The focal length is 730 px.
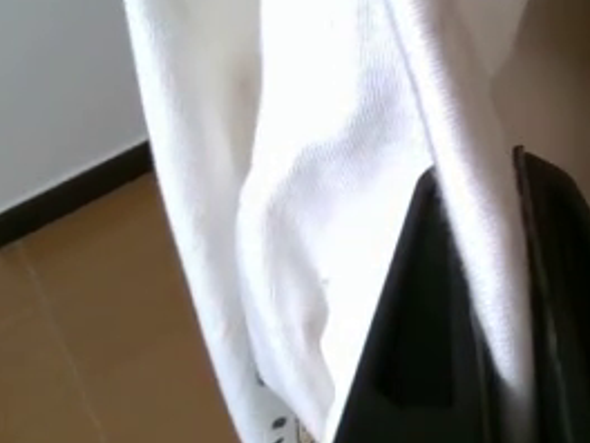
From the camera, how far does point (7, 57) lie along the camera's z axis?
65.77 inches

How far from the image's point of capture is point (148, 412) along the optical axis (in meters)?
1.442

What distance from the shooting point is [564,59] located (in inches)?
32.24

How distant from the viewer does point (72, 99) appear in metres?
1.760

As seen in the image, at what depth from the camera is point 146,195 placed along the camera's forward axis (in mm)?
1864

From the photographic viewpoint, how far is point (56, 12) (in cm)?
163.5

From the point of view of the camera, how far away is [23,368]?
1591 millimetres

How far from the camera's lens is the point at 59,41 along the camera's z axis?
5.499 feet

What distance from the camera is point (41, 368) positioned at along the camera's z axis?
1579 millimetres
